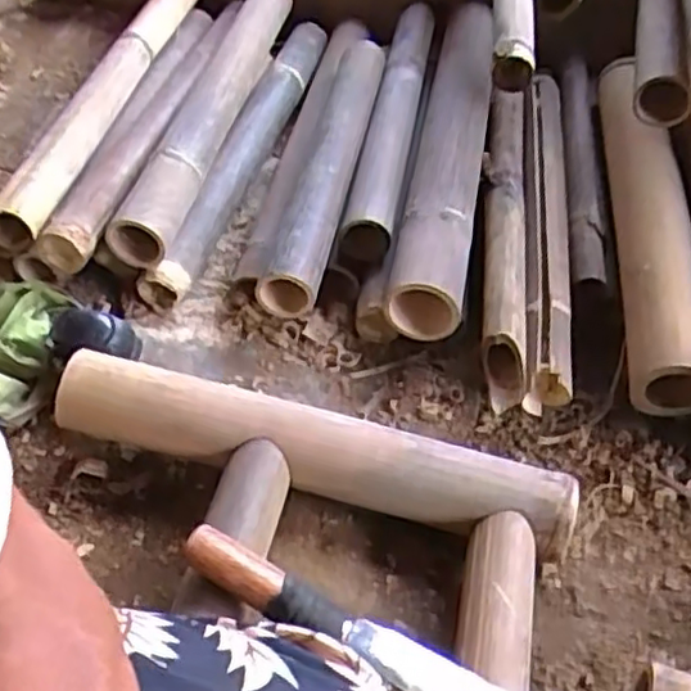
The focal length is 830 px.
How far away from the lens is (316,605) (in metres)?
0.618

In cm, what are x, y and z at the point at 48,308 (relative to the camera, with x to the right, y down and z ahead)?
(-31.6, -3.9, 86.6)

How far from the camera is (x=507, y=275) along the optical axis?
2.845 feet

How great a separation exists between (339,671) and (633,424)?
0.493 metres

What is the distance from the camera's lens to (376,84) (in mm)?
1118

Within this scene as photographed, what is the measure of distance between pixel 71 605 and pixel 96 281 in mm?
722

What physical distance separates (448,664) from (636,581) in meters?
0.245

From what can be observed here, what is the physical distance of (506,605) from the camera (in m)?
0.665

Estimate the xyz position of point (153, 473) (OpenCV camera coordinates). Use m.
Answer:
(-0.189, 0.126, 0.808)

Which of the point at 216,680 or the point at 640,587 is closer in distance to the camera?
the point at 216,680

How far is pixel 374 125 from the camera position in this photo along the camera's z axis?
3.483 feet

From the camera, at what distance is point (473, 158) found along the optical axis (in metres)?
0.980

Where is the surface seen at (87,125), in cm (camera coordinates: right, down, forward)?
(-30.7, -26.3, 97.3)

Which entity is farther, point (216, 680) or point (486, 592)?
point (486, 592)

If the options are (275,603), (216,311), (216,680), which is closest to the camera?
(216,680)

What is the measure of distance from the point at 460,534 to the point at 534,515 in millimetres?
67

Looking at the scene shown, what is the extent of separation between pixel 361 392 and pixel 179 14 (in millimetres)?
674

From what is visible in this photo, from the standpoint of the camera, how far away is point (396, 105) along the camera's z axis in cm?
106.6

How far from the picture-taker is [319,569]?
0.737 meters

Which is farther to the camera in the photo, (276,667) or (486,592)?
(486,592)

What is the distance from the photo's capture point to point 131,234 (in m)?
0.861

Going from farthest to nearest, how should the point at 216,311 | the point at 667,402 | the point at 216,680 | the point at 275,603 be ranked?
the point at 216,311
the point at 667,402
the point at 275,603
the point at 216,680

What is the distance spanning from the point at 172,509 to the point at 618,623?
0.425 m
